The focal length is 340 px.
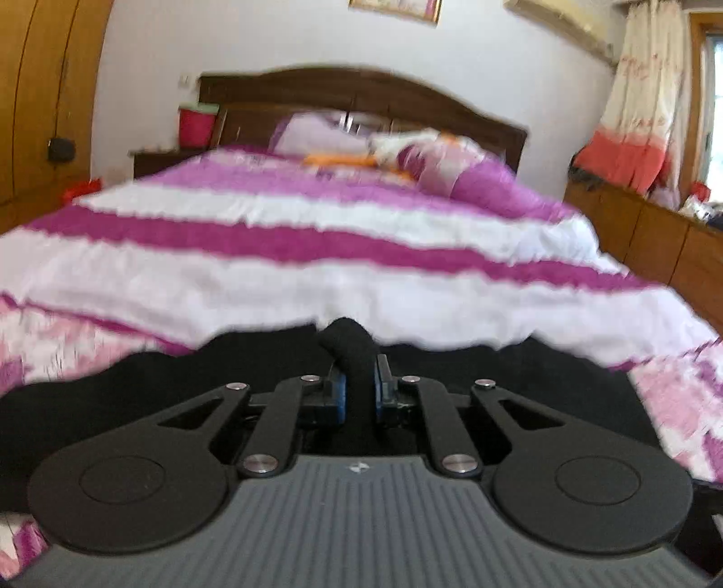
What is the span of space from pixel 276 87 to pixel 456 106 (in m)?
1.10

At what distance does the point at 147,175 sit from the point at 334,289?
1754 mm

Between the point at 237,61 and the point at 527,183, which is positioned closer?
the point at 237,61

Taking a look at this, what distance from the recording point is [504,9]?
155.6 cm

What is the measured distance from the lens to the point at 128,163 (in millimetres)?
1825

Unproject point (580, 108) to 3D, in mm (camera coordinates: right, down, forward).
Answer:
(1629, -1290, 1862)

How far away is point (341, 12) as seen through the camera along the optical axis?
1565mm

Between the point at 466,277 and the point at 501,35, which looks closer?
the point at 466,277

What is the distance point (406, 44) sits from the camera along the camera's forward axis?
1684 mm

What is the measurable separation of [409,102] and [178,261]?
1855mm

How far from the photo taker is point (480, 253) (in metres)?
0.60

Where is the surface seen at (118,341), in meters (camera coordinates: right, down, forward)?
(-0.210, 0.050, 0.234)

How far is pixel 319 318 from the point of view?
0.33 meters

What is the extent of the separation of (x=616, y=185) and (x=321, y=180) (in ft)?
5.98

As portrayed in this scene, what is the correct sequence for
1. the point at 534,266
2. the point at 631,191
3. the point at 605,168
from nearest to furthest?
the point at 534,266 → the point at 631,191 → the point at 605,168

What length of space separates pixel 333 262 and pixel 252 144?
1.58 meters

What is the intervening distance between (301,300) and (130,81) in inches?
93.66

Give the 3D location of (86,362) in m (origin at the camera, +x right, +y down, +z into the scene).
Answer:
(-0.222, 0.065, 0.200)

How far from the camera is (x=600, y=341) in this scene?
35.1cm

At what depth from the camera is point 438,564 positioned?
0.115 feet

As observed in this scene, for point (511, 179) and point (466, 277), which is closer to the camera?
point (466, 277)

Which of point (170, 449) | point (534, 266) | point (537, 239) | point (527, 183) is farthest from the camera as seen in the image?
point (527, 183)

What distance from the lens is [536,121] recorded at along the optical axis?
191.7 centimetres
